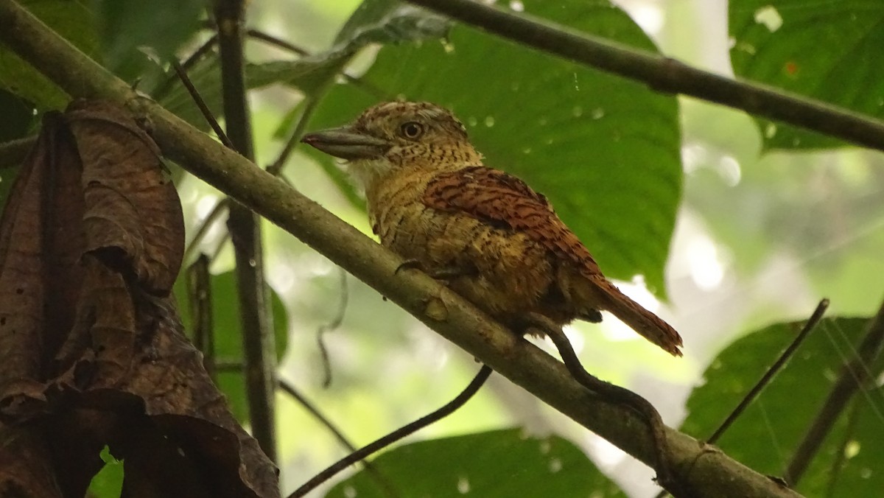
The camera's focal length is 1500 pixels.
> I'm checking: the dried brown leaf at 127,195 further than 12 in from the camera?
Yes.
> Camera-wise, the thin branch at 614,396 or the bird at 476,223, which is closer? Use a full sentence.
Checking the thin branch at 614,396 against the bird at 476,223, the one with less depth is the thin branch.
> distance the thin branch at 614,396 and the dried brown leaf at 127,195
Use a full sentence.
distance from the thin branch at 614,396 to the dried brown leaf at 127,195 is roughly 20.9 cm
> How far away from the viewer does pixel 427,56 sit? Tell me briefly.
Looking through the camera, pixel 427,56 is about 94.9 cm away.
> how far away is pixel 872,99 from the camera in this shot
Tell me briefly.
The camera sees pixel 872,99 at a depth of 90.7 cm.
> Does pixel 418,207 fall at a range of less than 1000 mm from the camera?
Yes.
